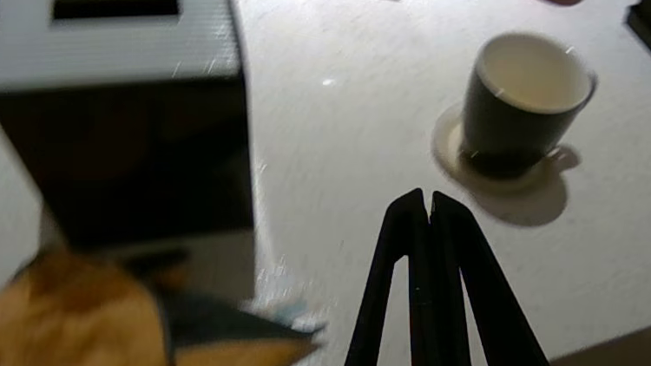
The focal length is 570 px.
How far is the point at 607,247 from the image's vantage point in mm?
449

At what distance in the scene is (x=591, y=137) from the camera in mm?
526

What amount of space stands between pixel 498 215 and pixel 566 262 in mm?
67

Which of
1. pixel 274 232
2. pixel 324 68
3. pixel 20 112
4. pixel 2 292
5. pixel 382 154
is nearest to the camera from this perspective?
pixel 20 112

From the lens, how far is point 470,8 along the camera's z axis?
63.3cm

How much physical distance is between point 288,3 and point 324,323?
0.364 meters

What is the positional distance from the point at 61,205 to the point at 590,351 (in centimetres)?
37.7

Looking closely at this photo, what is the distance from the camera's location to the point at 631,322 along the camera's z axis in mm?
406

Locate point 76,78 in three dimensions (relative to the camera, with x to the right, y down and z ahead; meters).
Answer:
(-0.124, -0.052, 0.305)

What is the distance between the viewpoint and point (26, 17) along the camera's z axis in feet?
1.097

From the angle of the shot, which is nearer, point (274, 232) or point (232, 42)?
point (232, 42)

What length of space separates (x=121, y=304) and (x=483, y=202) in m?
0.292

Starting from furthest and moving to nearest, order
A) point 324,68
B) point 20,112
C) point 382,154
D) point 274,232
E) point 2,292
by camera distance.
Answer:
point 324,68 > point 382,154 > point 274,232 > point 2,292 > point 20,112

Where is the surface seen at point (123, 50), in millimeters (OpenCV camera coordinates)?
(-107, -70, 322)

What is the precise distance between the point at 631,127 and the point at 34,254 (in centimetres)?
53.0

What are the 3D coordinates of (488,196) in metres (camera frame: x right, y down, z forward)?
(0.141, 0.012, 0.478)

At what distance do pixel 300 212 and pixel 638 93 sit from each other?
38.1 cm

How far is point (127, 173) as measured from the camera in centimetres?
35.8

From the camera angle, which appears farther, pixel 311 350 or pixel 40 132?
pixel 311 350

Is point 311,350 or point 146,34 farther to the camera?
point 311,350

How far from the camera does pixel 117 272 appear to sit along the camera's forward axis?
0.383 meters

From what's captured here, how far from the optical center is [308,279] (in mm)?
416

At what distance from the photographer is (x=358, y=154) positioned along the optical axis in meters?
0.495
